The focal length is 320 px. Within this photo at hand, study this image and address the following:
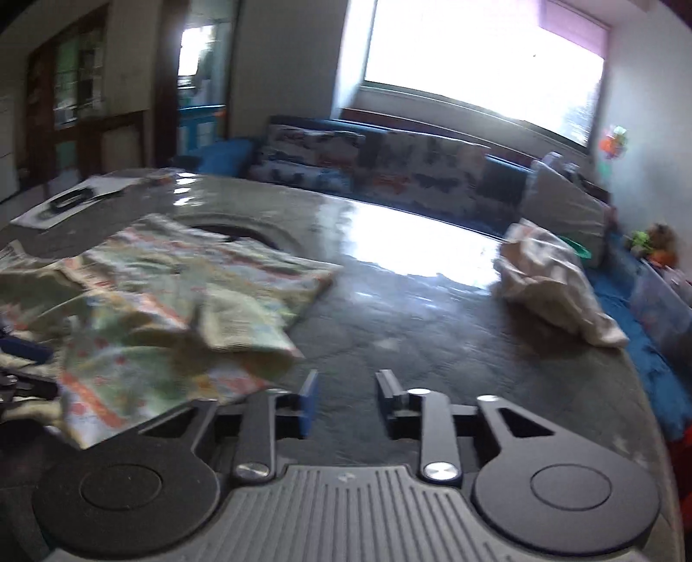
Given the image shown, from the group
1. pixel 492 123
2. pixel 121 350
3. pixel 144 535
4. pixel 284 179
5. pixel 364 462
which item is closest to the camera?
pixel 144 535

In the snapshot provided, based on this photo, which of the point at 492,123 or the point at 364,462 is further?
the point at 492,123

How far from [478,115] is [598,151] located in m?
1.07

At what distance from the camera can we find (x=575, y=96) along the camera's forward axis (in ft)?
5.89

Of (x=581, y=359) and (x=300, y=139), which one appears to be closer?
(x=581, y=359)

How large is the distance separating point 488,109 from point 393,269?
2.54m

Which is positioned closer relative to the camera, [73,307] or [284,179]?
[73,307]

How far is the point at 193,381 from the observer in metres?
0.22

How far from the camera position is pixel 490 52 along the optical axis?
1.85m

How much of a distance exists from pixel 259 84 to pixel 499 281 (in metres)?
2.16

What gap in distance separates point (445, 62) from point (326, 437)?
2.85 meters

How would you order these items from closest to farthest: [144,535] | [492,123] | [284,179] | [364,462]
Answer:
1. [144,535]
2. [364,462]
3. [284,179]
4. [492,123]

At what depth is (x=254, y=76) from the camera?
69.52 inches

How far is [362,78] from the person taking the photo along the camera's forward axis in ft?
7.30

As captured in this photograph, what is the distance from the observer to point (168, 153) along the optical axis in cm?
238.3

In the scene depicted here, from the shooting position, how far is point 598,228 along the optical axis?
1439 mm

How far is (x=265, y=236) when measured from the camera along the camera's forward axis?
44.5 cm

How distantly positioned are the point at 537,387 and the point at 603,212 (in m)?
1.92

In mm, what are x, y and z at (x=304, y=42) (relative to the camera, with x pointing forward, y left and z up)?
(1582, 273, 1672)

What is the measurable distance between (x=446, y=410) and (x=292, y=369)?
188mm

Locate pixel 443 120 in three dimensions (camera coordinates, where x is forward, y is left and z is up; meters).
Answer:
(2.144, -0.752, 1.397)

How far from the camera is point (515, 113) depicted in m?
2.08

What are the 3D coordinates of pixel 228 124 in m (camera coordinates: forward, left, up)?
(1.993, 0.869, 1.289)
